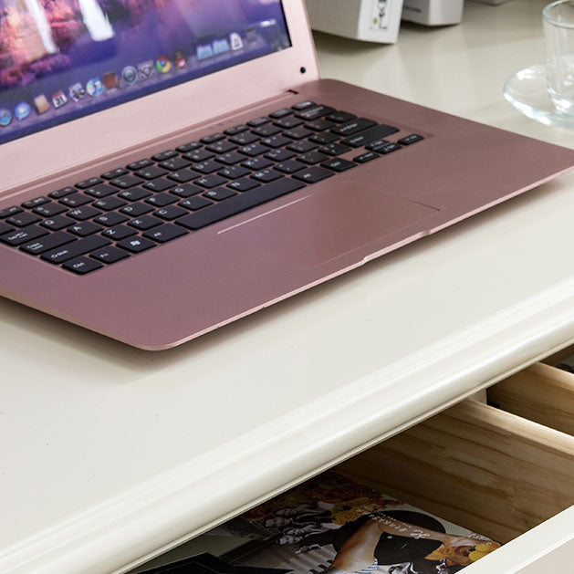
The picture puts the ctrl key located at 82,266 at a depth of 35.4 inches.
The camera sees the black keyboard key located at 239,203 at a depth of 37.8 inches.
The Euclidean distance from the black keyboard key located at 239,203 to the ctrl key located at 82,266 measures 4.4 inches.
